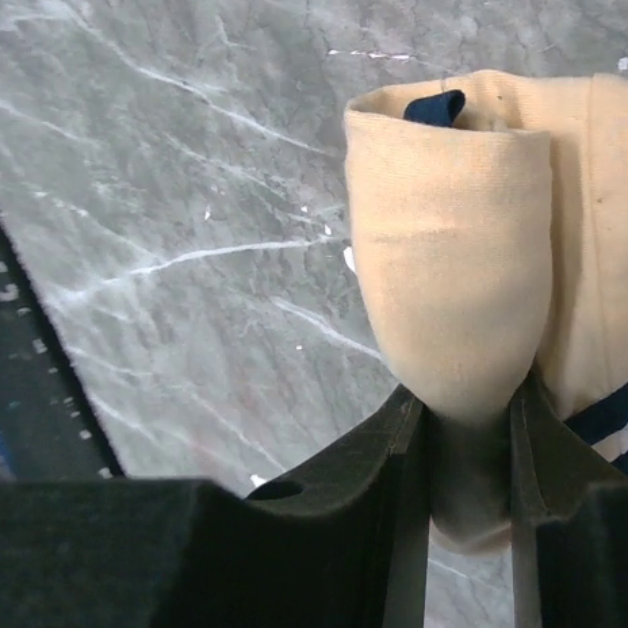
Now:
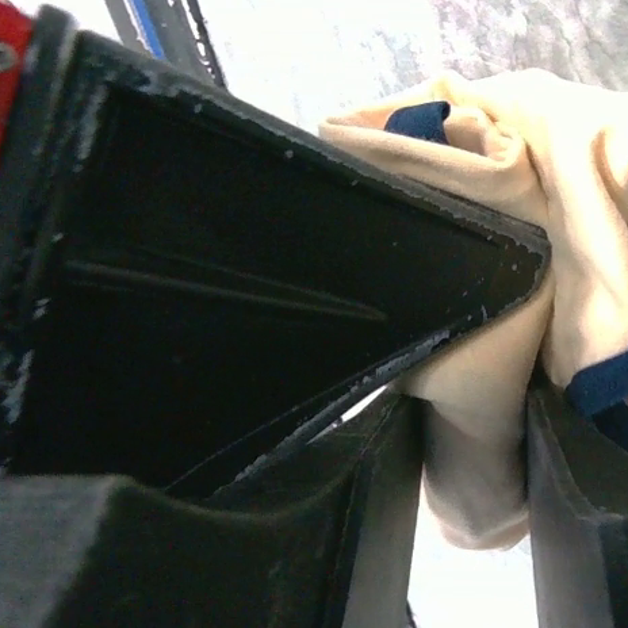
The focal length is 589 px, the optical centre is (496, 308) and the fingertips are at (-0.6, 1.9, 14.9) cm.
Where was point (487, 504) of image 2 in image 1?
[473, 511]
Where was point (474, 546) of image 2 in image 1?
[460, 550]
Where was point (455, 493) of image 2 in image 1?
[446, 500]
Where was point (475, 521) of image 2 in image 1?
[460, 527]
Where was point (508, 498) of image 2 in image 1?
[492, 507]
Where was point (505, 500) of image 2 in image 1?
[490, 508]
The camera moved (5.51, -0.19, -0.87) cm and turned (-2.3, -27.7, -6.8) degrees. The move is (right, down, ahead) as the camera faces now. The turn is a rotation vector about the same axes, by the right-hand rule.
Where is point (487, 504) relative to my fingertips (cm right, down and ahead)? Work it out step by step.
In image 1: (473, 511)
Lens distortion: small
Corrected for the turn = (473, 511) rotated by (2.3, 27.7, 6.8) degrees = (748, 516)
Parallax in x = 748 − 487 = 261 px
Pixels from centre = 748 − 496 = 252 px
Depth = (focal length × move right − pixels from centre × move ahead) / parallax = (589 × 5.51 − 252 × (-0.87)) / 261 = (3245.39 − (-219.24)) / 261 = 3464.63 / 261 = 13.3 cm
Right of the camera = (x − centre x) × depth / focal length = (487 − 496) × 13.3 / 589 = -0.2 cm
Down from the camera = (y − centre y) × depth / focal length = (504 − 308) × 13.3 / 589 = 4.4 cm
From the fingertips = (right, down, depth) − fingertips = (-0.2, 4.4, 13.3) − (-0.6, 1.9, 14.9) = (0.4, 2.5, -1.6) cm
Between the fingers? maybe
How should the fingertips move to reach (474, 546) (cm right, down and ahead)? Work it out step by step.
In image 1: (460, 550)
Lens distortion: small
Corrected for the turn = (460, 550) rotated by (2.3, 27.7, 6.8) degrees = (727, 552)
Parallax in x = 727 − 474 = 253 px
Pixels from centre = 727 − 496 = 231 px
Depth = (focal length × move right − pixels from centre × move ahead) / parallax = (589 × 5.51 − 231 × (-0.87)) / 253 = (3245.39 − (-200.97)) / 253 = 3446.36 / 253 = 13.6 cm
Right of the camera = (x − centre x) × depth / focal length = (474 − 496) × 13.6 / 589 = -0.5 cm
Down from the camera = (y − centre y) × depth / focal length = (546 − 308) × 13.6 / 589 = 5.5 cm
From the fingertips = (right, down, depth) − fingertips = (-0.5, 5.5, 13.6) − (-0.6, 1.9, 14.9) = (0.1, 3.6, -1.3) cm
Between the fingers? maybe
